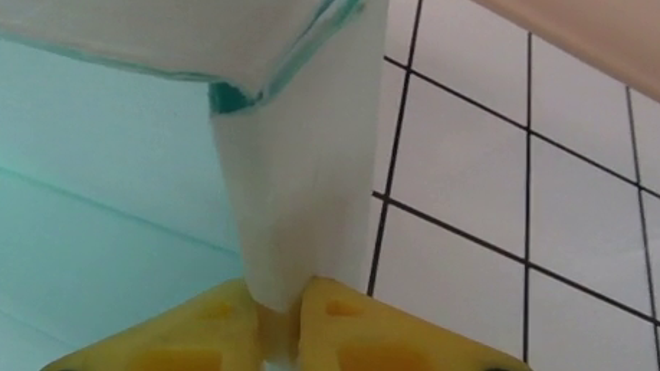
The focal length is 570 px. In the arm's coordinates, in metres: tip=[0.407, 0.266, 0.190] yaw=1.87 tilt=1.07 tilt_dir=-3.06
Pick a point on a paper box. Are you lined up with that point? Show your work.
Paper box: pixel (140, 122)
Spot straight below the gripper: (278, 313)
Error right in the image ≈ -0.022 m
Error up in the image ≈ 0.056 m
Image right, in the arm's axes = (cos(yaw), sin(yaw)) = (cos(1.87), sin(1.87)) = (-0.295, 0.956)
Image up, in the arm's axes = (-sin(yaw), cos(yaw)) = (-0.956, -0.295)
Move = error right * image right + error up * image up = -0.022 * (-0.295, 0.956) + 0.056 * (-0.956, -0.295) = (-0.047, -0.038) m
New position = tip + move = (0.407, 0.266) + (-0.047, -0.038) = (0.360, 0.228) m
Distance to move = sqrt((-0.047)^2 + (-0.038)^2) = 0.060 m
Lined up (within 0.02 m)? 0.060 >= 0.02, so no
